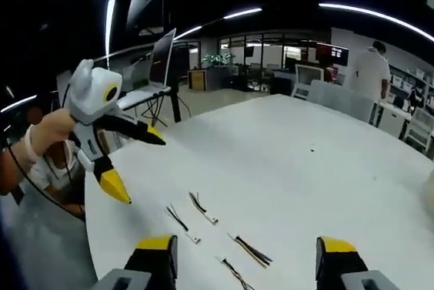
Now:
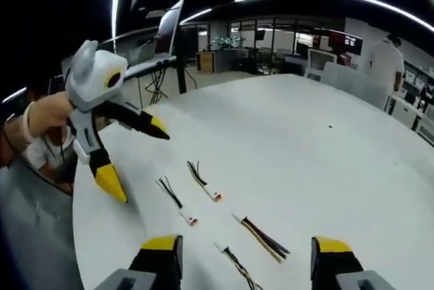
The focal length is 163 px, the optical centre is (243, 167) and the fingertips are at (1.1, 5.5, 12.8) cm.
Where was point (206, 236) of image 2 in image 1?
[208, 251]
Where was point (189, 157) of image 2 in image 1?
[190, 188]
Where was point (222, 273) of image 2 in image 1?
[221, 279]
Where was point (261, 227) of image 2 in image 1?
[249, 243]
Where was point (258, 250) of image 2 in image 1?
[249, 260]
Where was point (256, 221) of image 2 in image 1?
[246, 239]
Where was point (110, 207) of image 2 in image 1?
[122, 224]
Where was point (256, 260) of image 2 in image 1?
[247, 267]
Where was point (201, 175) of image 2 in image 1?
[201, 204]
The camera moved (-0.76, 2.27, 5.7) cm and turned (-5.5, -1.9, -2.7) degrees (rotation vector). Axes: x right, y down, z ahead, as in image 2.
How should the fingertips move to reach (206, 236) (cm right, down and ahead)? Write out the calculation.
Match in image 1: (208, 251)
Lens distortion: too large to triangulate
Estimated depth ≈ 17.4 cm
Right of the camera ≈ -4.3 cm
Down from the camera ≈ 8.0 cm
Offset = (right, down, depth) − fingertips = (-4.3, 8.0, 17.4) − (1.1, 5.5, 12.8) = (-5.4, 2.5, 4.6) cm
If I closed now, would that point be between the fingertips? no
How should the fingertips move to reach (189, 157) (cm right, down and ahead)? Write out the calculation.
Match in image 1: (190, 188)
Lens distortion: too large to triangulate
Estimated depth ≈ 27.6 cm
Right of the camera ≈ -9.5 cm
Down from the camera ≈ -1.7 cm
Offset = (right, down, depth) − fingertips = (-9.5, -1.7, 27.6) − (1.1, 5.5, 12.8) = (-10.6, -7.2, 14.8) cm
If I closed now, would that point be between the fingertips? no
